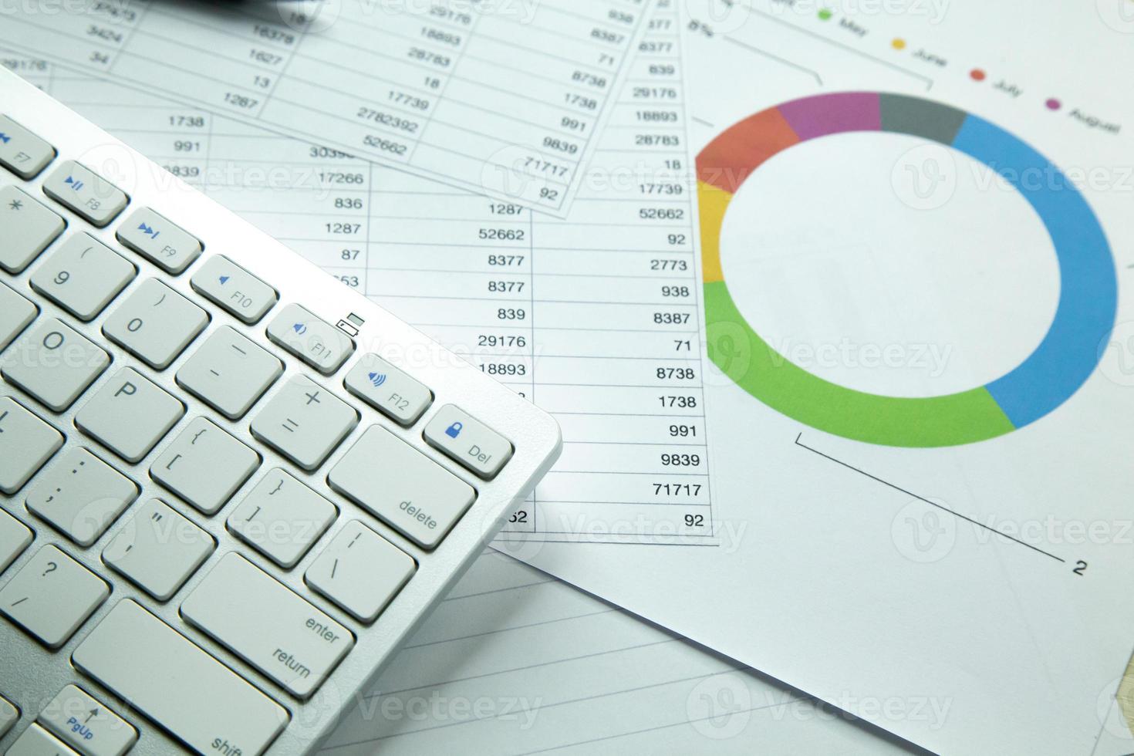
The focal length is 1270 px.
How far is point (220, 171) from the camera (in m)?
0.319
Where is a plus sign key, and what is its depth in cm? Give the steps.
Location: (304, 422)
Edges: (252, 423), (357, 420)
Apparent size = √((357 − 252)² + (423 − 420)²) = 105 px
True size ≈ 2.1 cm
Distance from the camera = focal length × true size / apparent size = 1270 × 2.1 / 105 = 25.4 cm
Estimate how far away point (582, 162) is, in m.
0.326
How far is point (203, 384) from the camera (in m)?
0.254
